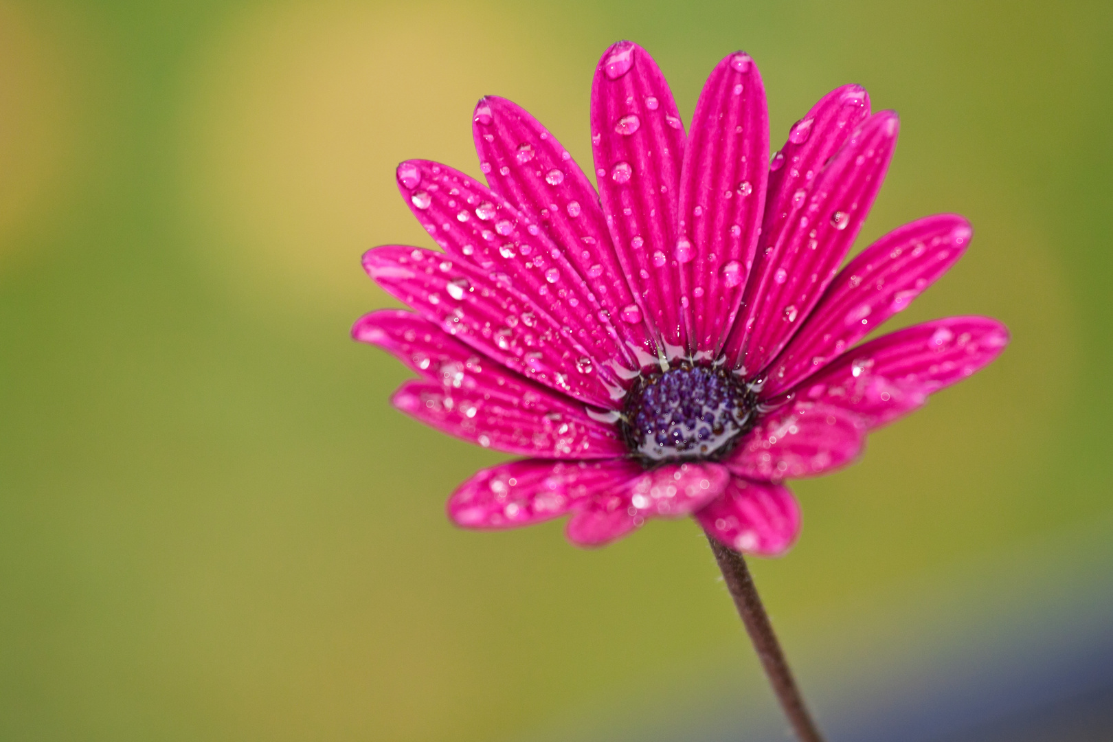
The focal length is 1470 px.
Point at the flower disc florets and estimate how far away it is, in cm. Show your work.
Position in the image: (686, 415)
Endpoints: (622, 429), (754, 400)
Apparent size = √((754 − 622)² + (429 − 400)²) = 135 px
Real size ≈ 1.2 cm
Depth = focal length × real size / apparent size = 1470 × 1.2 / 135 = 13.1 cm
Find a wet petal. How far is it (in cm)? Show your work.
Position in the image: (640, 179)
Endpoints: (622, 41), (667, 353)
Apparent size = √((667 − 622)² + (353 − 41)²) = 315 px
Real size ≈ 2.7 cm
Depth = focal length × real size / apparent size = 1470 × 2.7 / 315 = 12.6 cm
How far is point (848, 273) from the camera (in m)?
0.121
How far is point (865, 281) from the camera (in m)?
0.119
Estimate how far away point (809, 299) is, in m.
0.124
